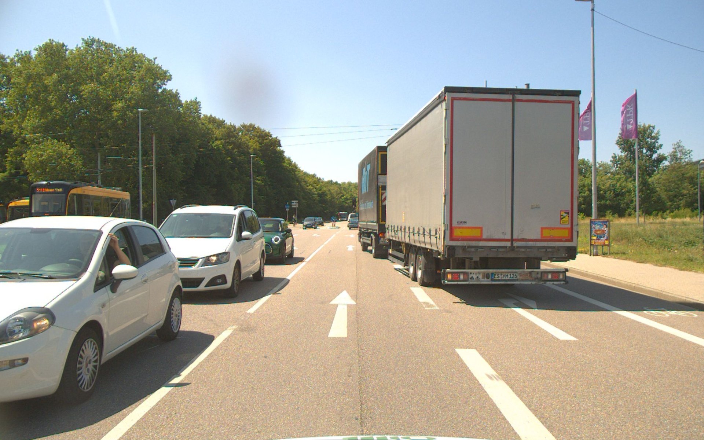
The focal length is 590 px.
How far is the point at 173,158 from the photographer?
7518cm

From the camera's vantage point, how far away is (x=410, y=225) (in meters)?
14.1

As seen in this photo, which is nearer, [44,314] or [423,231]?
[44,314]

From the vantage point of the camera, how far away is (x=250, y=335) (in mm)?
7743

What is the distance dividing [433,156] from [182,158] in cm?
6969

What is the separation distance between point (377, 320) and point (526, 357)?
272 cm

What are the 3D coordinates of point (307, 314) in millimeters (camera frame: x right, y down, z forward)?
(-790, 1477, 9327)

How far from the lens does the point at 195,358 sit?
6453 mm

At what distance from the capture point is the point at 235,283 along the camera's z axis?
11.1m

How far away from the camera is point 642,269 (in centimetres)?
1573

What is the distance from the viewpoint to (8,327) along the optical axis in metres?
4.33

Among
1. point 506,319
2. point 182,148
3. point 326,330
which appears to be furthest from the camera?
point 182,148

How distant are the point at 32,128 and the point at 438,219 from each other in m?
71.0

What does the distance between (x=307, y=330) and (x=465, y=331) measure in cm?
219

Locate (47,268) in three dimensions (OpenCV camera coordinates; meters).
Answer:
(-3.13, 0.50, 5.97)

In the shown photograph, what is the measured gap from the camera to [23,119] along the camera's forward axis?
73333 millimetres

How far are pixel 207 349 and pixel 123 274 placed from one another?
67.6 inches

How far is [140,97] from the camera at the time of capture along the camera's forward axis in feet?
233

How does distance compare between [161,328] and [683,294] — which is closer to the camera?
[161,328]

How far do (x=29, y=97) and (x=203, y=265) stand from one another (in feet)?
253

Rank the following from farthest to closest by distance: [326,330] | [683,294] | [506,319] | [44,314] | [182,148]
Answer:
[182,148]
[683,294]
[506,319]
[326,330]
[44,314]

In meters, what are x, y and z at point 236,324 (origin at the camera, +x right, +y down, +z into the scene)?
(-1.74, 1.48, 8.51)
